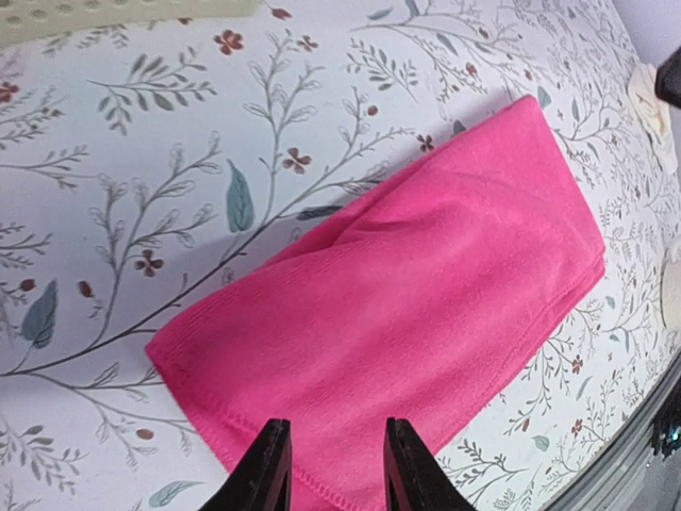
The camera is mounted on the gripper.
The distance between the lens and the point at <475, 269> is 19.4 centimeters.
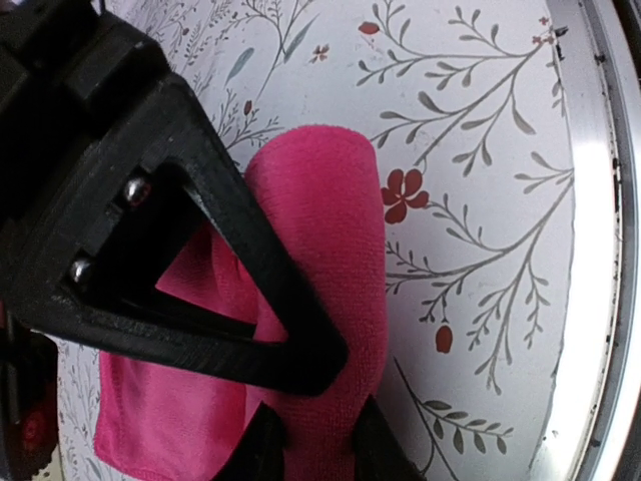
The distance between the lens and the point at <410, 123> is 11.4 centimeters.
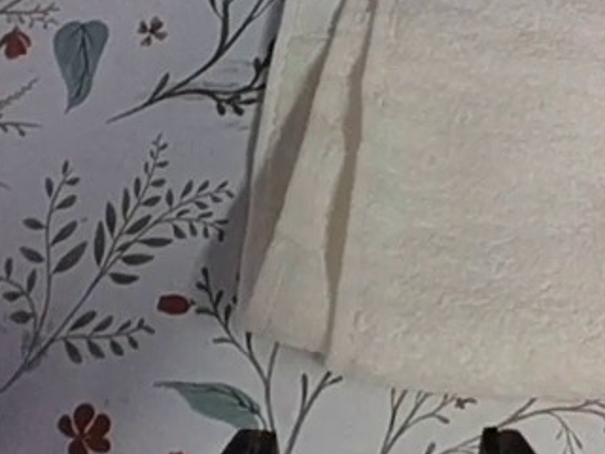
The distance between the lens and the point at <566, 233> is 19.7 centimeters.
